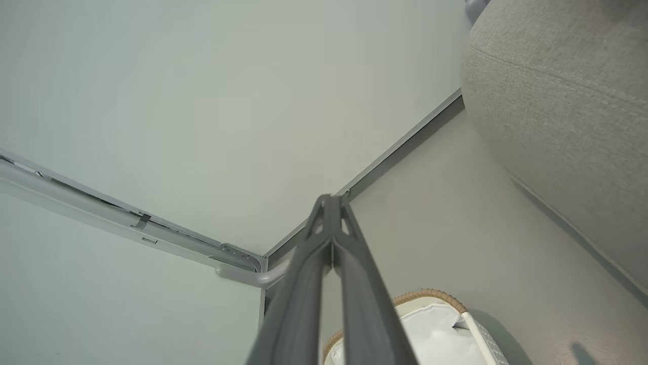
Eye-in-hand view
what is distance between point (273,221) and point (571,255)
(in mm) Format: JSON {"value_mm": 704}
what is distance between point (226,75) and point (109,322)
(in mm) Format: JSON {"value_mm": 567}
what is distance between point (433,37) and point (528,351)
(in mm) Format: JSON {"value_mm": 585}
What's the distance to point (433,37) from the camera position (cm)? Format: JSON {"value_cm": 52.1}
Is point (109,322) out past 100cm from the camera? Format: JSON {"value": false}
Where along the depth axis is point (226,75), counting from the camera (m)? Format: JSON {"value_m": 0.521}
